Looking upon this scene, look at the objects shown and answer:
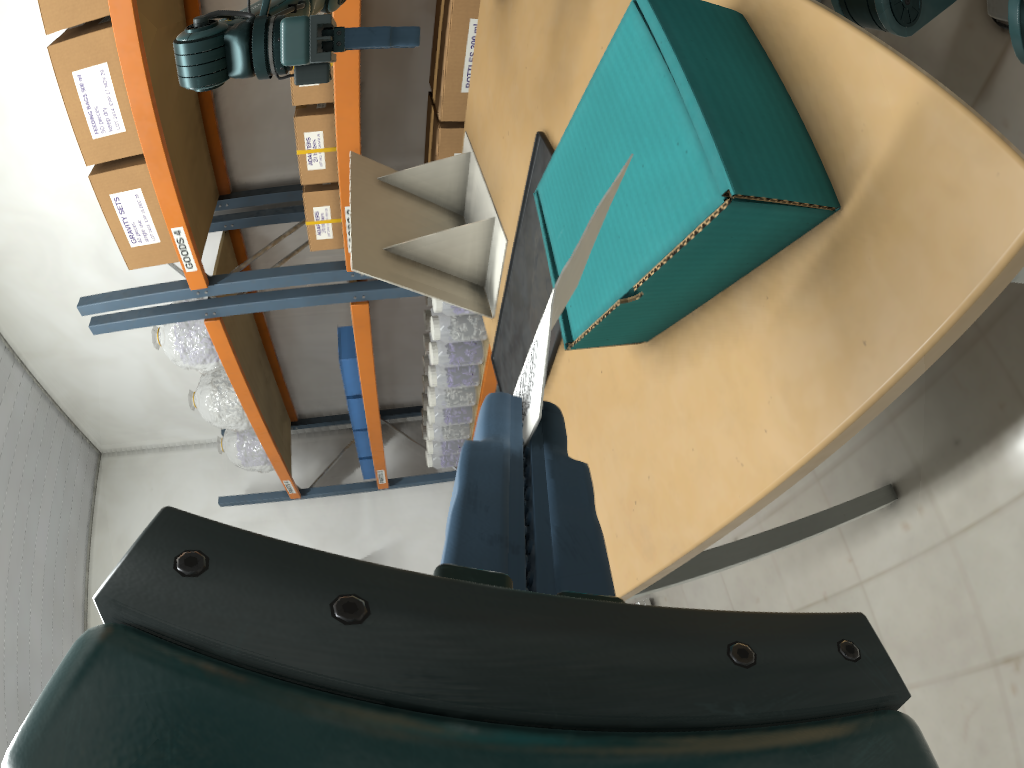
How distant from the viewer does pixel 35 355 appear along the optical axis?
1.863 metres

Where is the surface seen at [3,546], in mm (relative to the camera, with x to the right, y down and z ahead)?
(-2339, 747, 1522)

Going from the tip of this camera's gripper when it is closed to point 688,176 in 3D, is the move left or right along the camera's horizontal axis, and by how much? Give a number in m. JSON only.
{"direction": "right", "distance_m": 0.090}

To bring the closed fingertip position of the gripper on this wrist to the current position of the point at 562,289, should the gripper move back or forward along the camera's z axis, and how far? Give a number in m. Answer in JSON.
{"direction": "forward", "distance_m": 0.023}

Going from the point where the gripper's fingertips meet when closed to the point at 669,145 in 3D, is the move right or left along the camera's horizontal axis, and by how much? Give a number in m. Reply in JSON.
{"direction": "right", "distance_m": 0.084}

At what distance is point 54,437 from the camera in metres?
2.136

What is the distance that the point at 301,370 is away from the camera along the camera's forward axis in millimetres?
2537

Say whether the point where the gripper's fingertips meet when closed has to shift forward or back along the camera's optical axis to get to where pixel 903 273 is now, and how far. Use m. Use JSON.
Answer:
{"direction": "forward", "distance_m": 0.049}

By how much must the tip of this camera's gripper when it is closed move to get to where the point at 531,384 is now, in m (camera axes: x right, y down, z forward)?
(0.004, -0.012, -0.016)

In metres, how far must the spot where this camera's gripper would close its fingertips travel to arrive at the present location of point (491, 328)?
0.910

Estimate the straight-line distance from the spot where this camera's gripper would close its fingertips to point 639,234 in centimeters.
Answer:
19.9

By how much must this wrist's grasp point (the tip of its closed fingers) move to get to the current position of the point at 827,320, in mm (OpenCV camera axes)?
(175, -48, 104)

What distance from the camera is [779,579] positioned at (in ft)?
4.393

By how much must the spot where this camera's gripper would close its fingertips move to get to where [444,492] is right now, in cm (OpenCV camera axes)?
(-38.8, 61.0, 280.0)

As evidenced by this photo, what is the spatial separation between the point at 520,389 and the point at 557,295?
0.102 feet

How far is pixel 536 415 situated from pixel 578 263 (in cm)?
9.1

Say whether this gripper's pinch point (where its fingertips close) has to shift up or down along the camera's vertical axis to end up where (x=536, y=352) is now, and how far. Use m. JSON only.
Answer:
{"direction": "up", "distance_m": 0.021}

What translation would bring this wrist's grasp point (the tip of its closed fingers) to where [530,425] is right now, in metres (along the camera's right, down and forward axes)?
(0.003, -0.003, -0.029)

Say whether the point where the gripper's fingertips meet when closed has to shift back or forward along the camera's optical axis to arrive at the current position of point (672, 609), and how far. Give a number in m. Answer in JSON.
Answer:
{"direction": "back", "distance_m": 0.087}

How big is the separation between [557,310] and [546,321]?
75mm
